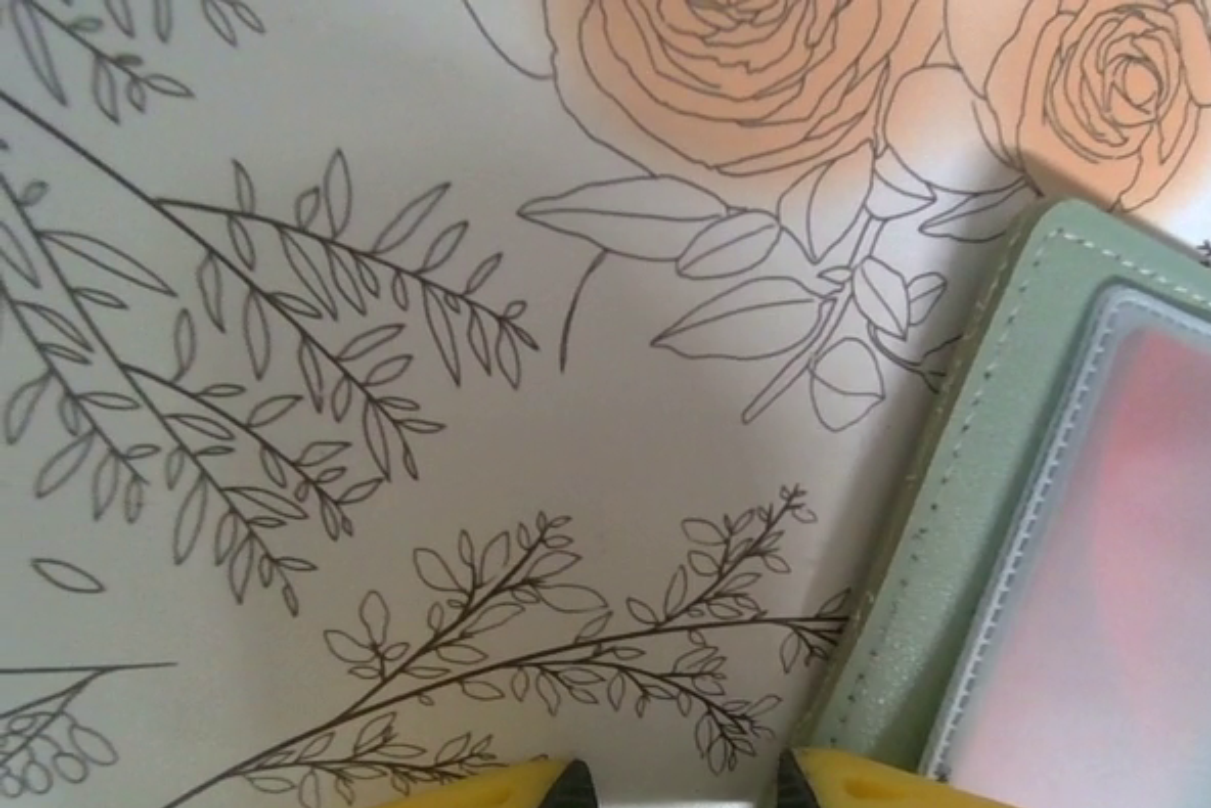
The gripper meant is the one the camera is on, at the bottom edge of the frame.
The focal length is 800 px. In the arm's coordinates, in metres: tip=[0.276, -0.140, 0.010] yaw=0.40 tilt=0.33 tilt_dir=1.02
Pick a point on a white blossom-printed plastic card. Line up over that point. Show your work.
White blossom-printed plastic card: pixel (1130, 676)
Going straight down, the gripper lands at: (675, 781)
Error right in the image ≈ 0.058 m
Error up in the image ≈ 0.008 m
Image right, in the arm's axes = (cos(yaw), sin(yaw)) = (cos(0.40), sin(0.40)) = (0.921, 0.389)
Image up, in the arm's axes = (-sin(yaw), cos(yaw)) = (-0.389, 0.921)
Move = error right * image right + error up * image up = 0.058 * (0.921, 0.389) + 0.008 * (-0.389, 0.921) = (0.050, 0.030) m
Goal = tip + move = (0.276, -0.140) + (0.050, 0.030) = (0.326, -0.110) m
Distance to move = sqrt(0.050^2 + 0.030^2) = 0.058 m
Lined up before moving (within 0.02 m)? 0.058 >= 0.02, so no
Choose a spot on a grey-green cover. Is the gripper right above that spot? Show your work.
Grey-green cover: pixel (874, 706)
Going straight down, the gripper lands at: (675, 781)
Error right in the image ≈ 0.024 m
Error up in the image ≈ 0.008 m
Image right, in the arm's axes = (cos(yaw), sin(yaw)) = (cos(0.40), sin(0.40)) = (0.921, 0.389)
Image up, in the arm's axes = (-sin(yaw), cos(yaw)) = (-0.389, 0.921)
Move = error right * image right + error up * image up = 0.024 * (0.921, 0.389) + 0.008 * (-0.389, 0.921) = (0.019, 0.017) m
Goal = tip + move = (0.276, -0.140) + (0.019, 0.017) = (0.295, -0.123) m
Distance to move = sqrt(0.019^2 + 0.017^2) = 0.025 m
Lined up (within 0.02 m)? 0.025 >= 0.02, so no
